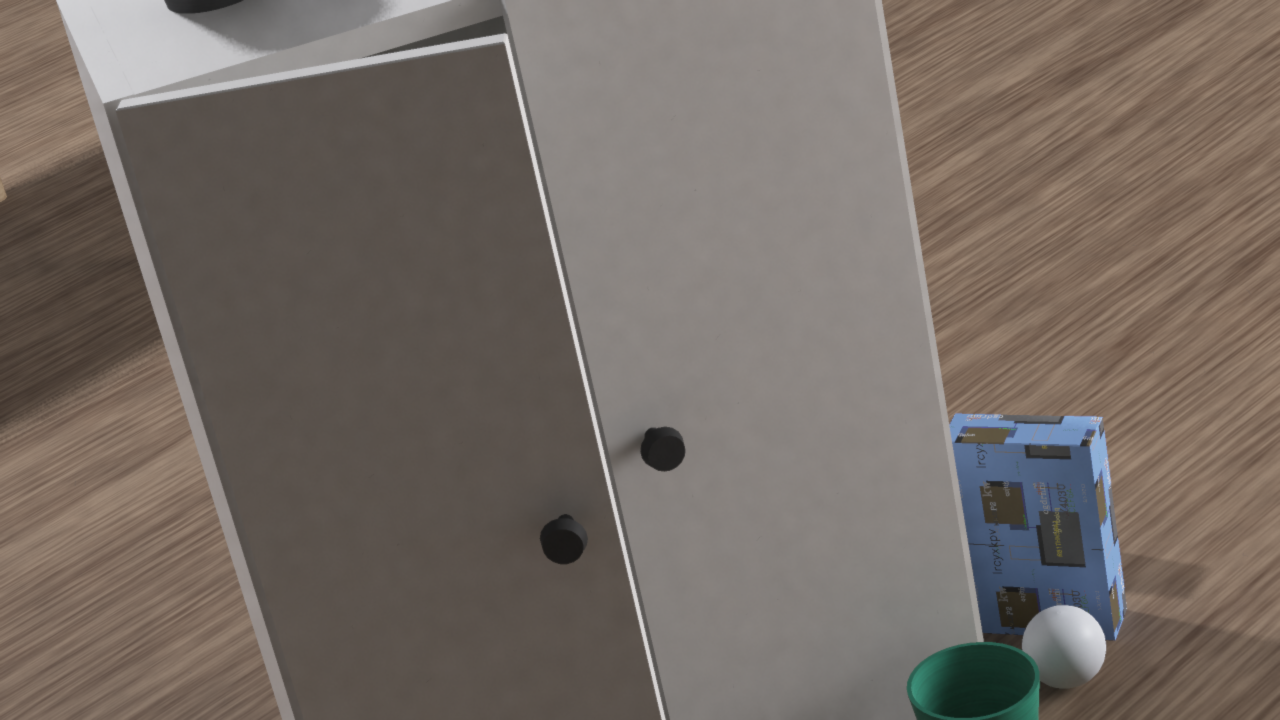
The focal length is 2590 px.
> How far off is the box seen at (x=1038, y=518) from whoever took this picture? Roughly is fine. Don't use digits.
six feet
> What's the range from the camera to the ball? Roughly is fine. Don't use digits.
six feet
> Check whether the width of the ball is under 0.08 feet.
no
